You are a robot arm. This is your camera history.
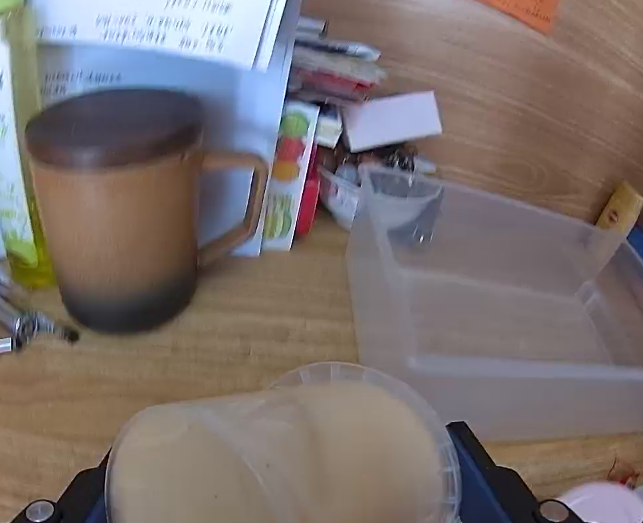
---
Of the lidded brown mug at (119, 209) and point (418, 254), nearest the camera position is the lidded brown mug at (119, 209).
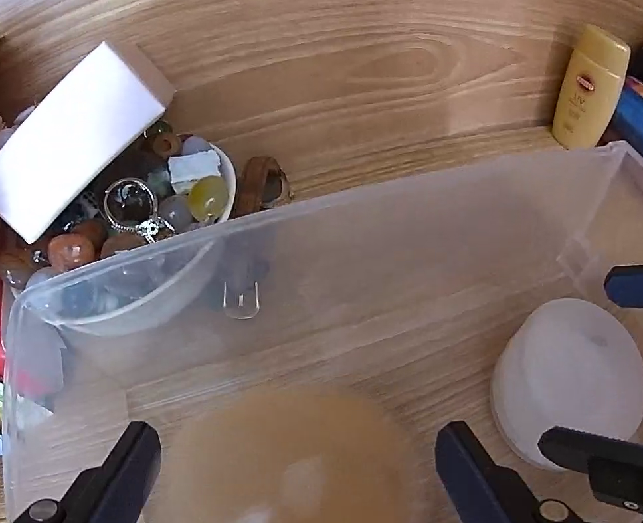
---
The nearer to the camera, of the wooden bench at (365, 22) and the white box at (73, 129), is the white box.
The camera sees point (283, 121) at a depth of 221 mm.
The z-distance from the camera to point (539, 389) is 122 mm.
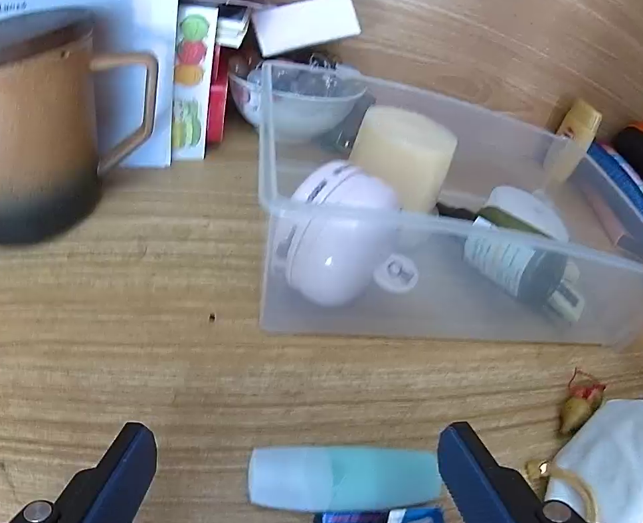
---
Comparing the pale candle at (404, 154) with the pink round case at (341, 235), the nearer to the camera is the pink round case.
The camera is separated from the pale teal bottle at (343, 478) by 125 mm.
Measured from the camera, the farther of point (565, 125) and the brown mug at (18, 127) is point (565, 125).
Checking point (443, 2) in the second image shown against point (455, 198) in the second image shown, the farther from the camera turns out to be point (443, 2) in the second image shown.
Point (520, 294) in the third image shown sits 177 mm from the camera.
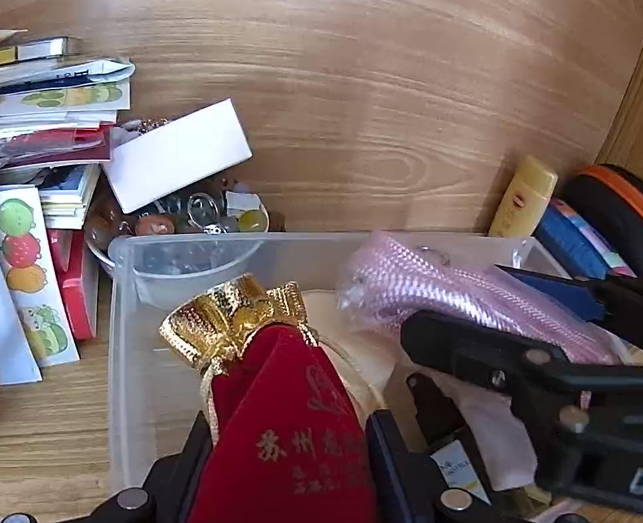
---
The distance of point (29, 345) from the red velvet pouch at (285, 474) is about 162 mm.
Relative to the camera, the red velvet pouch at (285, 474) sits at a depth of 76 mm.
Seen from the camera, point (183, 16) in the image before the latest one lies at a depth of 199 mm.
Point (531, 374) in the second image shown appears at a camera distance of 126 mm.
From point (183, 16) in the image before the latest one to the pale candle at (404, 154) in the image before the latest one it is 150 mm.
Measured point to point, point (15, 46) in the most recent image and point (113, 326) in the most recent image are 155 mm apart.
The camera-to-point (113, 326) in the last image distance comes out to 129 mm.
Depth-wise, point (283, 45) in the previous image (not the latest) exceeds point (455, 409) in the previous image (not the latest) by 86 mm.
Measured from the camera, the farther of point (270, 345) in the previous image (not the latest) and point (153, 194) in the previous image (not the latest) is point (153, 194) in the previous image (not the latest).
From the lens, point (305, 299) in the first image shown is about 261 mm away.
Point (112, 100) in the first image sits 178 mm from the camera.
